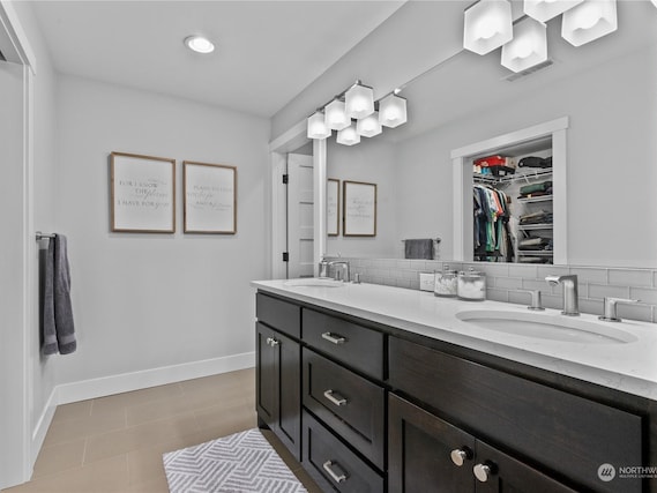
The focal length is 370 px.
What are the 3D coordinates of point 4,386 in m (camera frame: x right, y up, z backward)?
(-1.44, -0.62, -1.57)

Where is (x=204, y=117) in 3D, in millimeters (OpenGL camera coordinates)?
(-1019, 1063, -2968)

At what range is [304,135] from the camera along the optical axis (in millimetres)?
2795

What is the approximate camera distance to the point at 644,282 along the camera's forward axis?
42.2 inches

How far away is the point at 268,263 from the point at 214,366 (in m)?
0.98

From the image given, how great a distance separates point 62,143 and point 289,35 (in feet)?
5.62

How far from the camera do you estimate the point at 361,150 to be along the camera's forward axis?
7.53ft

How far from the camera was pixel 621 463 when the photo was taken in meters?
0.63

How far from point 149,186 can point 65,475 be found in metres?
1.86

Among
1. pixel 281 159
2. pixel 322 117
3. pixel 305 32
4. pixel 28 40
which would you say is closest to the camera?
pixel 28 40

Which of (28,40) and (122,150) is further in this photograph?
(122,150)

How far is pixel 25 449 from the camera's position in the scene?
1.62m

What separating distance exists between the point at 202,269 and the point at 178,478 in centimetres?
163

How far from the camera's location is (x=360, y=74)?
219 centimetres

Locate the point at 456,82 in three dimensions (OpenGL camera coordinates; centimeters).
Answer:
(57, 74, -167)

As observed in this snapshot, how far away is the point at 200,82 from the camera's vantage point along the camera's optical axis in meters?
2.61

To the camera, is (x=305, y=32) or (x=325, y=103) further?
(x=325, y=103)

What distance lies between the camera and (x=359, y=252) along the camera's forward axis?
2348 mm

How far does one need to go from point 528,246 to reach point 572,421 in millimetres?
822

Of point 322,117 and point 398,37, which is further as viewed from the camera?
point 322,117

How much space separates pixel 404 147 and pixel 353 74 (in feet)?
2.14

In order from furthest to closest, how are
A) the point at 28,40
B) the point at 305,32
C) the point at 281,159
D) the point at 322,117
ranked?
the point at 281,159, the point at 322,117, the point at 305,32, the point at 28,40

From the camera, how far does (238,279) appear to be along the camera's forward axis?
3.16 metres
